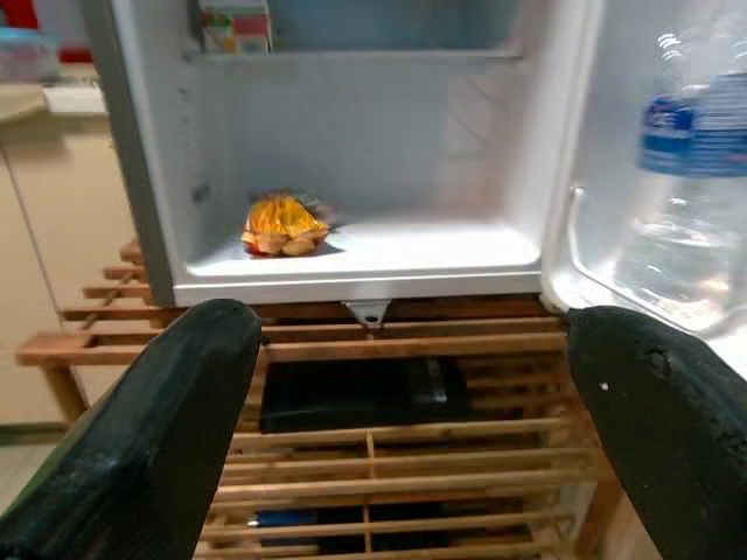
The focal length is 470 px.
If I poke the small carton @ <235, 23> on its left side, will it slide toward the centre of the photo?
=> yes
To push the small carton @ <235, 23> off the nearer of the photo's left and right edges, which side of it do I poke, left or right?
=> right
